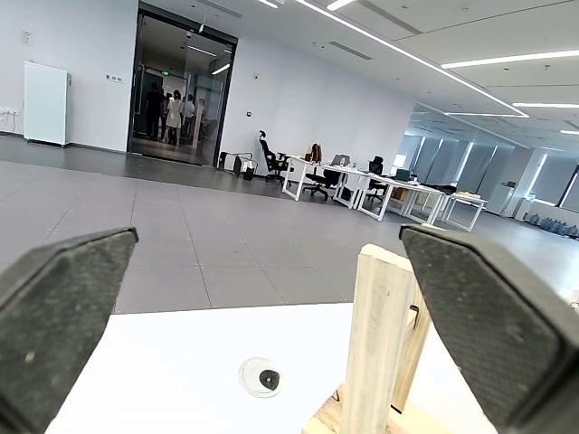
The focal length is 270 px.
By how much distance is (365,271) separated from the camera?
0.21 m

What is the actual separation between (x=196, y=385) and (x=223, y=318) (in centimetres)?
13.3

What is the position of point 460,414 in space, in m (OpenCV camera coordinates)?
(0.243, 0.260, 0.379)

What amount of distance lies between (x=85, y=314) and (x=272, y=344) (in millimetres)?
389

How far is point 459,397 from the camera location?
41.4 centimetres

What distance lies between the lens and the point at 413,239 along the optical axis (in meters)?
0.09

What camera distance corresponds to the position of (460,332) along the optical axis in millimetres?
68

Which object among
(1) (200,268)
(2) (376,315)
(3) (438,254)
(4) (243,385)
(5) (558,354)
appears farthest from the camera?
(1) (200,268)

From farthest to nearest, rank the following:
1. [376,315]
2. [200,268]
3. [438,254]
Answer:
[200,268] > [376,315] > [438,254]

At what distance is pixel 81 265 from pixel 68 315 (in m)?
0.01

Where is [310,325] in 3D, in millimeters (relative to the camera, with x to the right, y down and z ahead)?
(44, 177, 493)

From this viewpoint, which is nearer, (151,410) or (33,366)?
(33,366)

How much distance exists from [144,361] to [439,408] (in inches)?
15.80

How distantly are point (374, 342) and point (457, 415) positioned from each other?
27.6 centimetres

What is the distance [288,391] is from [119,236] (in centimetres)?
34.1

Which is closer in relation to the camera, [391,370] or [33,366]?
[33,366]

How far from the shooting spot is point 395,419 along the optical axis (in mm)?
338

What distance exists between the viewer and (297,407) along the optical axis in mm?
331

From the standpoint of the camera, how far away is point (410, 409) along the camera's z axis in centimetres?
35.9

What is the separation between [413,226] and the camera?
87 millimetres

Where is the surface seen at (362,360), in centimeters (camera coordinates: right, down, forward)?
(6.6, 11.5, 23.6)

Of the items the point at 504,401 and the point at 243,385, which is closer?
the point at 504,401

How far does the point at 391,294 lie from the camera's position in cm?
20.7
